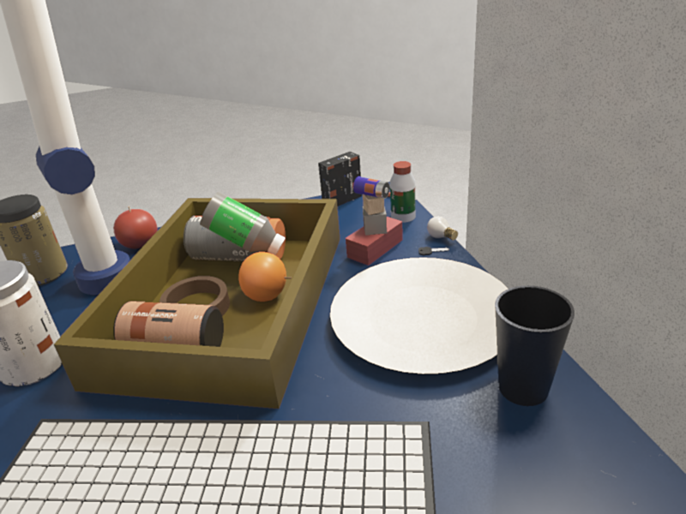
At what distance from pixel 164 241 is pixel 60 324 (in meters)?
0.187

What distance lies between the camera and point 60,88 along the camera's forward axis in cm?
72.4

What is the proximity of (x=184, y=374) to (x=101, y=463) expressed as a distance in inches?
4.71

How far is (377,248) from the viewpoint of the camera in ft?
2.864

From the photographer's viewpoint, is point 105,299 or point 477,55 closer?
point 105,299

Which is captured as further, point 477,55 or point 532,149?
point 477,55

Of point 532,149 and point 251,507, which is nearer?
point 251,507

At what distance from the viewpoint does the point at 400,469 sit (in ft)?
1.741

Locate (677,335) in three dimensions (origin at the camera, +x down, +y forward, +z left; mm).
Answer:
(101, 717, -432)

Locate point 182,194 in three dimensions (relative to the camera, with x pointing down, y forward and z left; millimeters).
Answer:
(-321, 2830, 818)

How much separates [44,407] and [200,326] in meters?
0.206

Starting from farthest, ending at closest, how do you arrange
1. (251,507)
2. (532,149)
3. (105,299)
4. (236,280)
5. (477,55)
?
1. (477,55)
2. (532,149)
3. (236,280)
4. (105,299)
5. (251,507)

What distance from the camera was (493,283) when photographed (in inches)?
30.39

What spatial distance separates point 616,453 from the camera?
54.7cm

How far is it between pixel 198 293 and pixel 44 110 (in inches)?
12.56

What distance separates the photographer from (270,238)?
808 mm

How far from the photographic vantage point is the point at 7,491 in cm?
54.3

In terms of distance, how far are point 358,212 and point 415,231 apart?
0.129m

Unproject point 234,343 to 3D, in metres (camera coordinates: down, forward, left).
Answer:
(0.113, 0.729, 0.142)

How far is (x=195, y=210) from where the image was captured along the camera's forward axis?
3.111 ft

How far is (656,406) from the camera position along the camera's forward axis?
0.784 metres

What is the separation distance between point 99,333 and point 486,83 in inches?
31.04

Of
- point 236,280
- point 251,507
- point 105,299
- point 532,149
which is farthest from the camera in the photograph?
point 532,149
